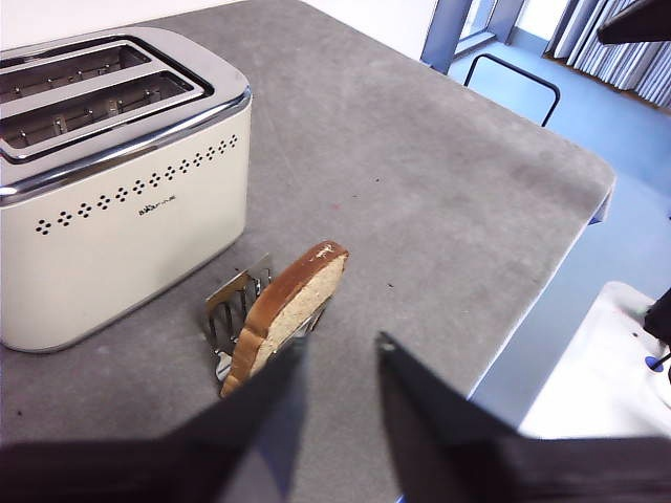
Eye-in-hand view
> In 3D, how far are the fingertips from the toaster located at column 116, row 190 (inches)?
10.1 in
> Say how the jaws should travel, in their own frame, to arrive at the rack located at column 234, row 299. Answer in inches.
left 4.2 in; down 5.3 in; forward 12.0 in
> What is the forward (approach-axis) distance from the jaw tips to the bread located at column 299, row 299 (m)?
0.179 m
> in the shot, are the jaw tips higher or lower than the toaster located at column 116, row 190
lower
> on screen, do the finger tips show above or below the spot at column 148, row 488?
above
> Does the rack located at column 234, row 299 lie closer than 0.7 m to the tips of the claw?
yep
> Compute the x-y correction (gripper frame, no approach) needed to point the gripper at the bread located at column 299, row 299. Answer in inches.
left 1.2 in; down 2.9 in
